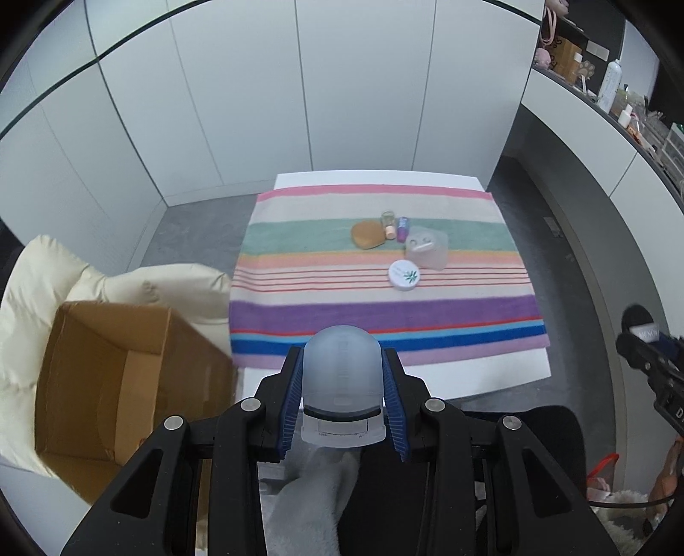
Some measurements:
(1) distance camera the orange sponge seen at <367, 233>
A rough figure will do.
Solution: 20 inches
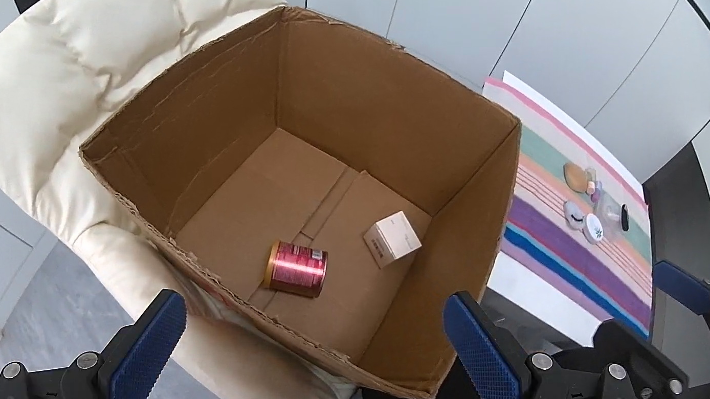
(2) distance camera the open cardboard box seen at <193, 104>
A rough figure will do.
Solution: 12 inches
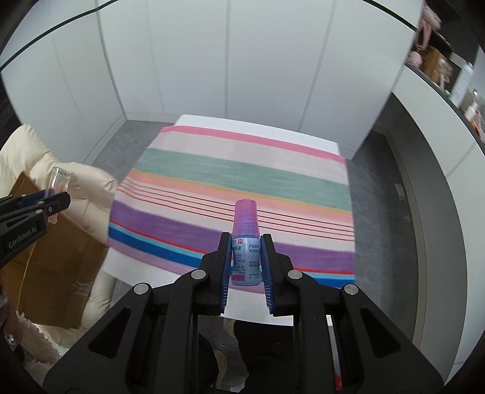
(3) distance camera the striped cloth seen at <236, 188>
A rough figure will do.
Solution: 18 inches
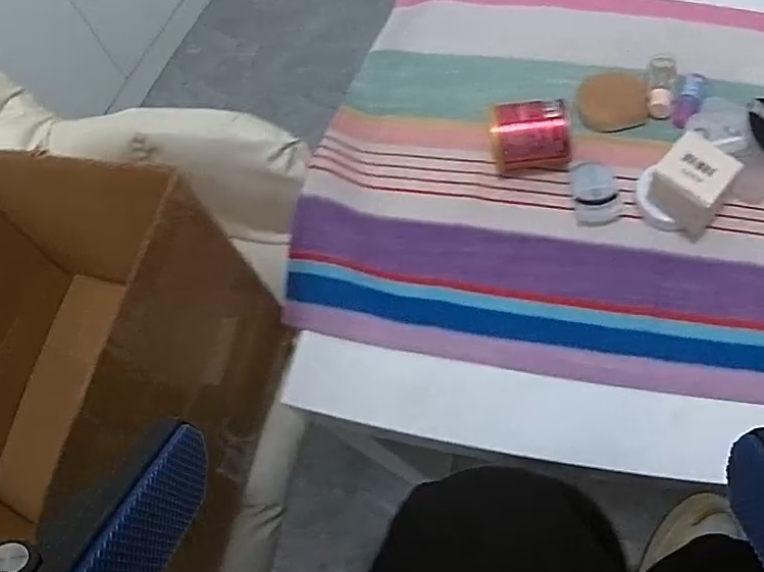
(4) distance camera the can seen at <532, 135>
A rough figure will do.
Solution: 19 inches
